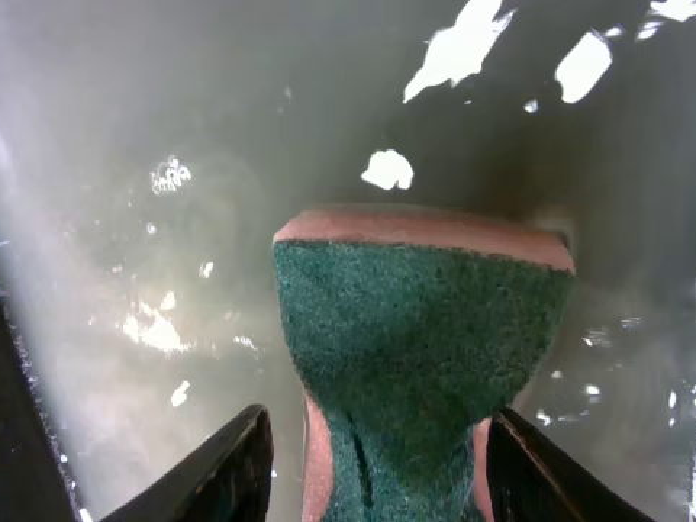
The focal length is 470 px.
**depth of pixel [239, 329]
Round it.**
The camera is 12 centimeters from pixel [239, 329].

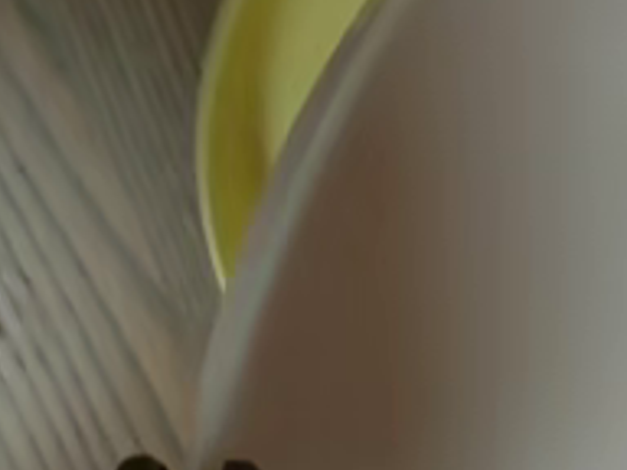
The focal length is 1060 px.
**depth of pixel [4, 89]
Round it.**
The camera is 25 centimeters from pixel [4, 89].

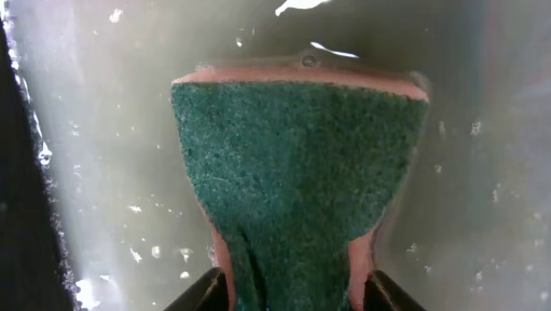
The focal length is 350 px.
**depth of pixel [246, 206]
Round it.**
The camera is 8 centimeters from pixel [246, 206].

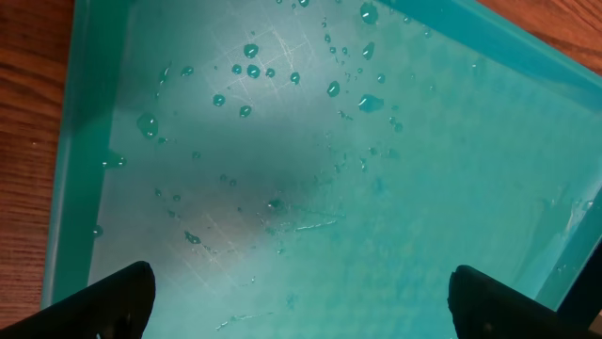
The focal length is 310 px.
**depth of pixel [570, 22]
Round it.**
The camera is 20 centimeters from pixel [570, 22].

